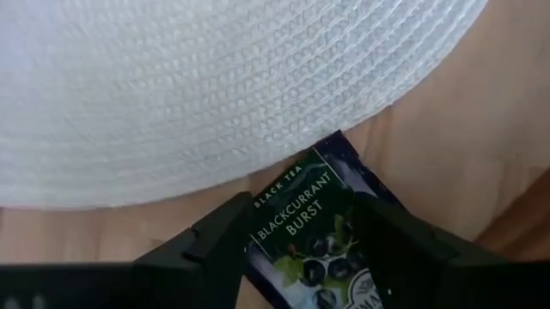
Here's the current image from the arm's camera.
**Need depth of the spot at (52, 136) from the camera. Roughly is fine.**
0.09 metres.

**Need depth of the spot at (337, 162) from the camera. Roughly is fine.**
0.09 metres.

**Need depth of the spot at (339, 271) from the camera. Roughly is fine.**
0.10 metres.

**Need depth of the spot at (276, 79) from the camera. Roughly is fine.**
0.09 metres.

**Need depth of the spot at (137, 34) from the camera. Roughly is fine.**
0.09 metres.

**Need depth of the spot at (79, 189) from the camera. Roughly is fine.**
0.09 metres.

